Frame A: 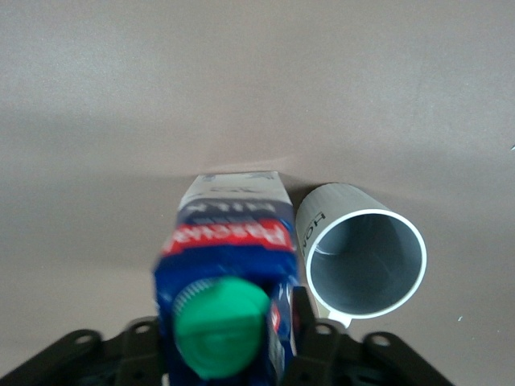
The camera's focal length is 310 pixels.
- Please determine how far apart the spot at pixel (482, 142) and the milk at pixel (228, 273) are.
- 11.2 inches
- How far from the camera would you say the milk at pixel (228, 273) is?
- 4.5 inches
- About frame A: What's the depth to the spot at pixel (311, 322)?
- 4.3 inches
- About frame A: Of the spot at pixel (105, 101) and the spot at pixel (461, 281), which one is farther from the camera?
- the spot at pixel (461, 281)
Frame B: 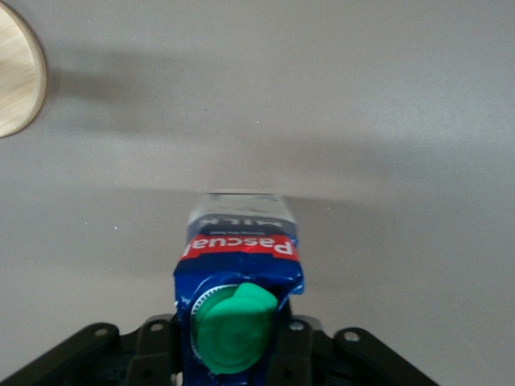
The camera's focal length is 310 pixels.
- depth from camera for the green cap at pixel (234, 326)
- 4.4 inches
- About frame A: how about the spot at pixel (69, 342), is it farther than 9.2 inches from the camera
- no
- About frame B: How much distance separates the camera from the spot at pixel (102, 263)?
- 12.7 inches
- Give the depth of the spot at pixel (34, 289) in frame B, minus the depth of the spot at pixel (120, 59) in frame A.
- 2.4 inches
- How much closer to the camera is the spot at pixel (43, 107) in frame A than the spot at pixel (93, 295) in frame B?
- 2.1 inches
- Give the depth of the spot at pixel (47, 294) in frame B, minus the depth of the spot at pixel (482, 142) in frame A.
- 1.8 inches
